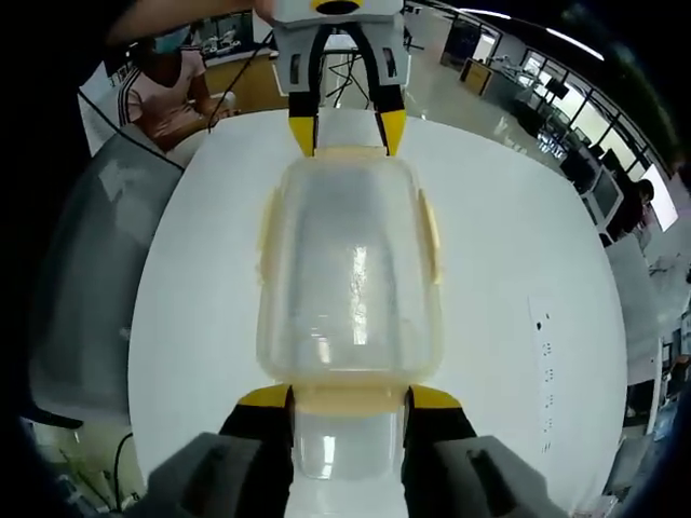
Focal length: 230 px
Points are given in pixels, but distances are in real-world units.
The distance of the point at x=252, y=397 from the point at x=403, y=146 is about 44.3 cm.
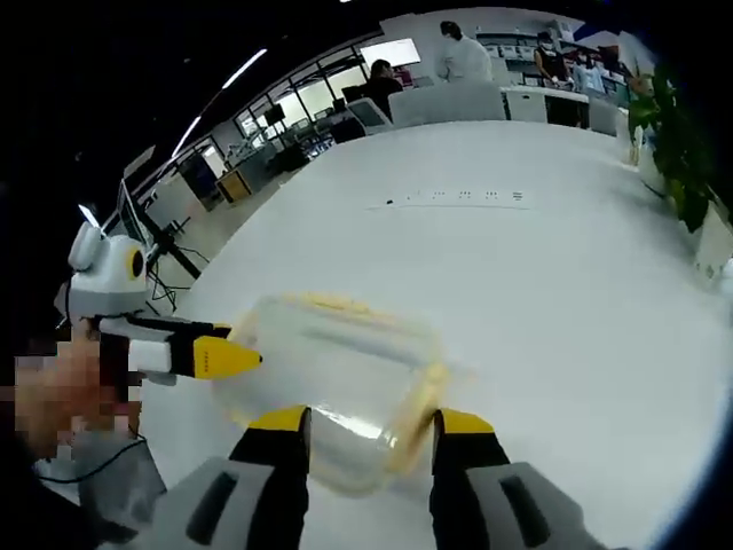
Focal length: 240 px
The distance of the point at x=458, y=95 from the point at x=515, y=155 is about 48.1 cm.
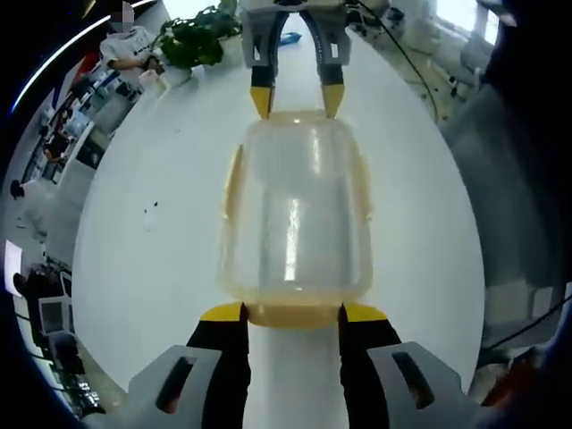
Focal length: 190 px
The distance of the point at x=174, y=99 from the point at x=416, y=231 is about 77.3 cm.
